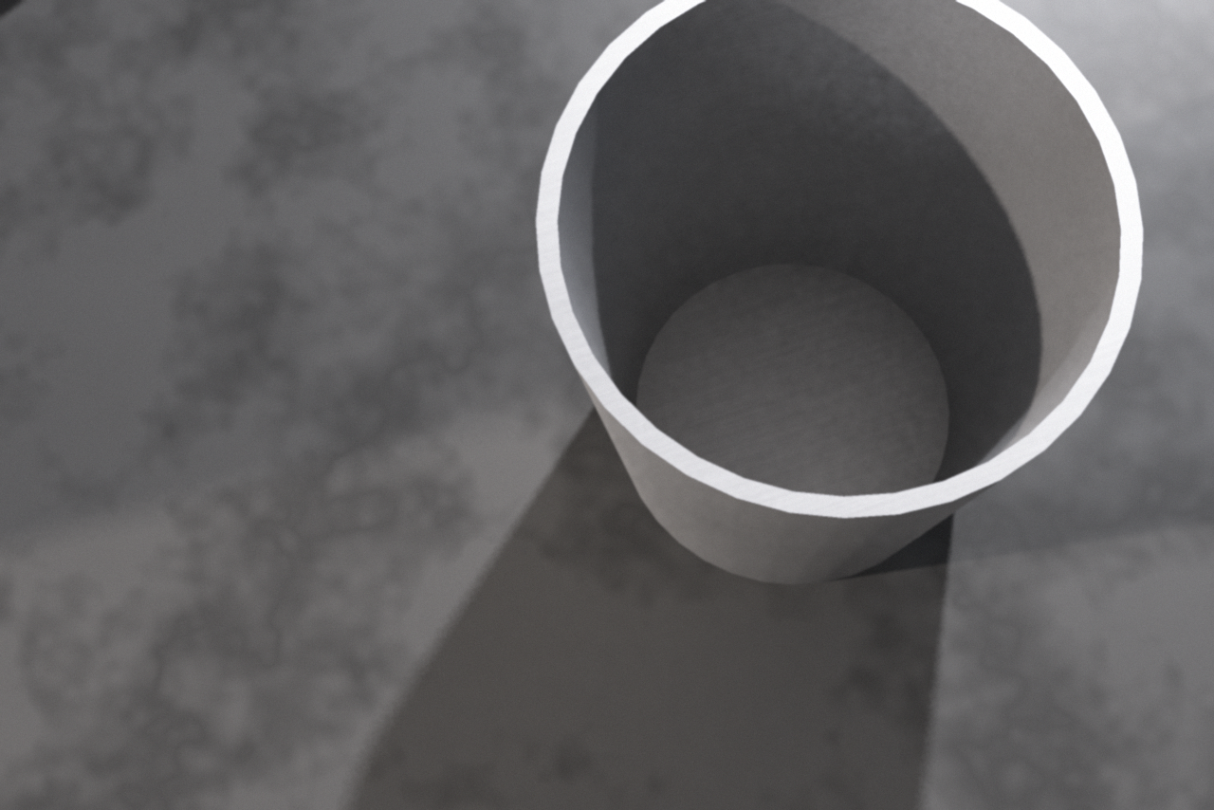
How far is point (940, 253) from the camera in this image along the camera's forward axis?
0.43 meters

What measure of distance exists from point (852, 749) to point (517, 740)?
0.185 feet

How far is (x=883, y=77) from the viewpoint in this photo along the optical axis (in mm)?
397

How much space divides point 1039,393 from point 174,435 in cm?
15.4

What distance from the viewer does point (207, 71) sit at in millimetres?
467

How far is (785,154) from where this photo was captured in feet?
1.38

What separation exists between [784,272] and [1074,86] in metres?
0.09

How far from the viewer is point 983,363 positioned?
42.5 cm

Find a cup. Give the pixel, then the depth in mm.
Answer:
[834, 266], 450 mm

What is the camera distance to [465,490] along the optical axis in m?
0.44

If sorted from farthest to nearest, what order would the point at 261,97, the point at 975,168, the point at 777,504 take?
the point at 261,97, the point at 975,168, the point at 777,504

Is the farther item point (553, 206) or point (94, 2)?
point (94, 2)

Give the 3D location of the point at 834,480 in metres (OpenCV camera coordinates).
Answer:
(0.039, 0.013, 0.440)

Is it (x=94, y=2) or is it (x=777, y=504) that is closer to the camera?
(x=777, y=504)

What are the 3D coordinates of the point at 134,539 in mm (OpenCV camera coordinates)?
(-82, 23, 439)

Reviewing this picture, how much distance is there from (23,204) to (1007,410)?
0.18m

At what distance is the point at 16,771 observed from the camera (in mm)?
427

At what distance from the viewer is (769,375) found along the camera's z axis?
44.6 cm
